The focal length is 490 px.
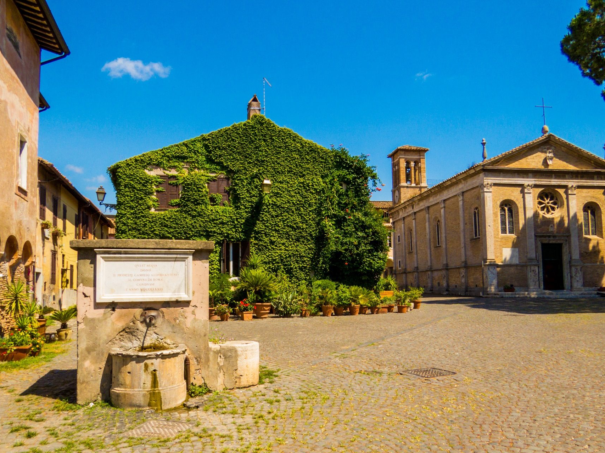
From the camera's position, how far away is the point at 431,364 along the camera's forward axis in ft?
28.2

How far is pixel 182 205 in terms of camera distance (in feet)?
69.1

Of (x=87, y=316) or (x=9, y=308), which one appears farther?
(x=9, y=308)

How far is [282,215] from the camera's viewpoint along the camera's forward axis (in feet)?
71.4

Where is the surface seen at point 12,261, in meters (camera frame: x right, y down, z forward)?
(-6.89, 0.82, 11.41)

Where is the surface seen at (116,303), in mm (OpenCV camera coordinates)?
(-2399, 988, 6219)

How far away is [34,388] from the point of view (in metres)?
6.97

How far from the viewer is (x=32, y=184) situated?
13.1 meters

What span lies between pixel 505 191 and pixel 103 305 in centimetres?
3023

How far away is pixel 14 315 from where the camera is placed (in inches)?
417

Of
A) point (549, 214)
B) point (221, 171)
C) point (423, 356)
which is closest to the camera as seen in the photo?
point (423, 356)

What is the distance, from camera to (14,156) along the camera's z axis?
11575 millimetres

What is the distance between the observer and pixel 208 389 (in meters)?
6.53

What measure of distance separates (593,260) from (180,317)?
3283 cm

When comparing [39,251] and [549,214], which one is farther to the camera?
[549,214]

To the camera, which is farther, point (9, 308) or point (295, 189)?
point (295, 189)

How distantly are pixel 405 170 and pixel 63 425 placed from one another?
46.1 meters

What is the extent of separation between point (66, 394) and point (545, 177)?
32497 mm

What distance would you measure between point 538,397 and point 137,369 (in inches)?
200

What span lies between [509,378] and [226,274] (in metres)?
14.7

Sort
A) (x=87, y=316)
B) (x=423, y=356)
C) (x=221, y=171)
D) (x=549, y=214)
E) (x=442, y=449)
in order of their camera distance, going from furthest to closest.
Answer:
1. (x=549, y=214)
2. (x=221, y=171)
3. (x=423, y=356)
4. (x=87, y=316)
5. (x=442, y=449)

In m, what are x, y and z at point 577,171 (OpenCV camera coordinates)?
(17.99, -3.58, 32.47)

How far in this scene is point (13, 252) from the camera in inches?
451
